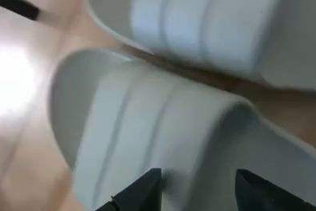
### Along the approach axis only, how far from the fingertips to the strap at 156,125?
0.7 inches

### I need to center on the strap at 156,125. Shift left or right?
left

